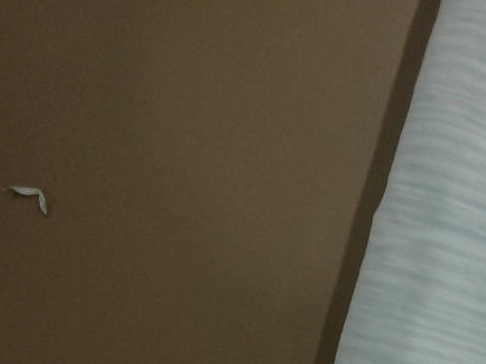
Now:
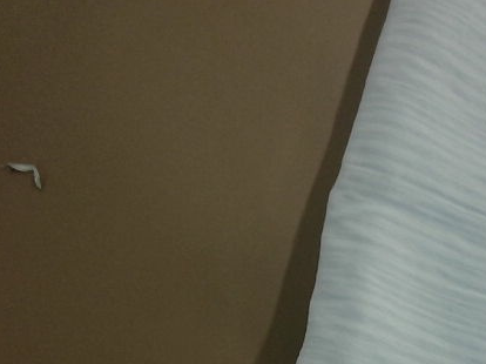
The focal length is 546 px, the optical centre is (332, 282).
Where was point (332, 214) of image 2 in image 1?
[376, 241]
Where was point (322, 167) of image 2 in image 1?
[365, 186]
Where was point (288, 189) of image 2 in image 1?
[327, 212]
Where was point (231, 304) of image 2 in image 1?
[263, 344]
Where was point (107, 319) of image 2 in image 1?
[122, 363]
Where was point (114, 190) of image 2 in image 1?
[131, 216]
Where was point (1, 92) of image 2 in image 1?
[6, 107]
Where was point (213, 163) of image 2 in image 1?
[242, 184]
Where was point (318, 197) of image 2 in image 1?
[362, 221]
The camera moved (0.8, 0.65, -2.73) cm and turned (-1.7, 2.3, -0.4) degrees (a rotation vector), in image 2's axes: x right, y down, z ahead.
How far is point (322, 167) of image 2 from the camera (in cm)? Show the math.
In image 1: (365, 186)
Lens distortion: small
Corrected for the turn = (365, 186) rotated by (1.7, -2.3, 0.4) degrees = (344, 170)
Shift in x = 344 − 322 = 22 px
Pixels from centre = 344 − 332 = 12 px
Depth = (focal length × move right − pixels from centre × move ahead) ÷ shift = (546 × 0.8 − 12 × (-2.73)) ÷ 22 = (436.8 − (-32.76)) ÷ 22 = 469.56 ÷ 22 = 21.3 cm
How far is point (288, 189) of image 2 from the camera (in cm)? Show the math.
In image 1: (327, 212)
Lens distortion: small
Corrected for the turn = (327, 212) rotated by (1.7, -2.3, 0.4) degrees = (306, 195)
Shift in x = 306 − 288 = 18 px
Pixels from centre = 306 − 332 = -26 px
Depth = (focal length × move right − pixels from centre × move ahead) ÷ shift = (546 × 0.8 − (-26) × (-2.73)) ÷ 18 = (436.8 − 70.98) ÷ 18 = 365.82 ÷ 18 = 20.3 cm
